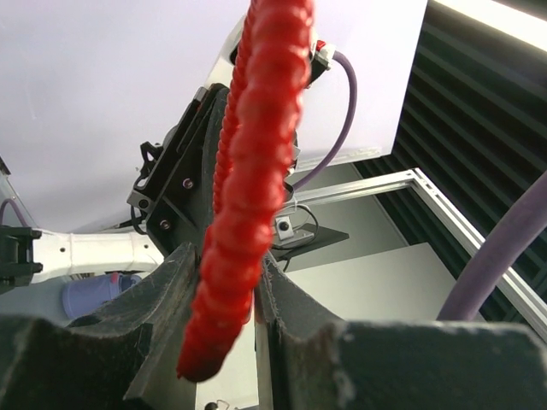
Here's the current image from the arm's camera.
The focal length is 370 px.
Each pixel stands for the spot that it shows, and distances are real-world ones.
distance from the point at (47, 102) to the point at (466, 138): 9ft
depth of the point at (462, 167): 9ft
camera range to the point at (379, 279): 10ft
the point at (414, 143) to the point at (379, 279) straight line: 4ft
